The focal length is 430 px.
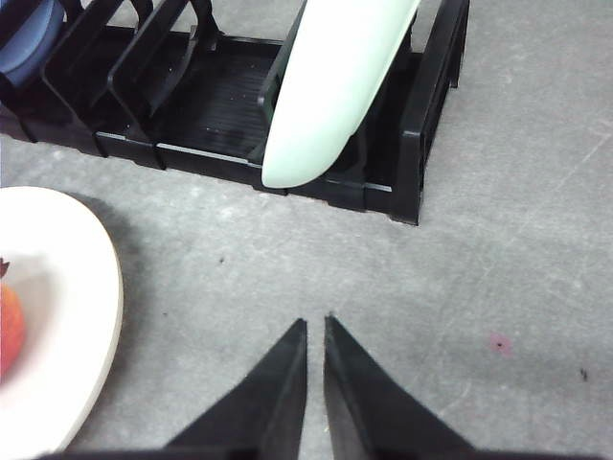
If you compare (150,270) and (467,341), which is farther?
(150,270)

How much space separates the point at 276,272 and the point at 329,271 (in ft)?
0.100

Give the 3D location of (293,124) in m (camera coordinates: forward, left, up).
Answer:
(0.143, 0.007, 0.035)

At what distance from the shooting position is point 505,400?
0.198 meters

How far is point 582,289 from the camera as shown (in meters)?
0.213

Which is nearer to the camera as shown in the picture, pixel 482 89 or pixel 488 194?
pixel 488 194

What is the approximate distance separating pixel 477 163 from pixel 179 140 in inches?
7.60

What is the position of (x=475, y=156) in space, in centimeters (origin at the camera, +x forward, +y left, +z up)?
(25.9, -9.6, 4.3)

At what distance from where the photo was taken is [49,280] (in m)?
0.276

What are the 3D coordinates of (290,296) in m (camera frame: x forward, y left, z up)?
(0.240, 0.013, -0.038)

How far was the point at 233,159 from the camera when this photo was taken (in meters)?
0.266

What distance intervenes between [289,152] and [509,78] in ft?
0.644

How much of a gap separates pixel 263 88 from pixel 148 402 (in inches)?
6.77

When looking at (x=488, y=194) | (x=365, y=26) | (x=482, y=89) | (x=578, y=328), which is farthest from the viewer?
(x=482, y=89)

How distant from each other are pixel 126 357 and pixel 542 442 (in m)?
0.211

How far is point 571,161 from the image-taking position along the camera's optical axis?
246 mm

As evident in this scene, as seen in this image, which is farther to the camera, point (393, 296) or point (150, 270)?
point (150, 270)

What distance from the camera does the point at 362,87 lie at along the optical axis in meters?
0.143

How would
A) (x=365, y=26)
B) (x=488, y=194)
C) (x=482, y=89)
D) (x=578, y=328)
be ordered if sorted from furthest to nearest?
(x=482, y=89)
(x=488, y=194)
(x=578, y=328)
(x=365, y=26)

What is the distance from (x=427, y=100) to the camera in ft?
0.619

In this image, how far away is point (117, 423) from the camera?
0.742ft

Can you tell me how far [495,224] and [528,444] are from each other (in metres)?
0.107

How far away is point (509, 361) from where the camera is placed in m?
0.205
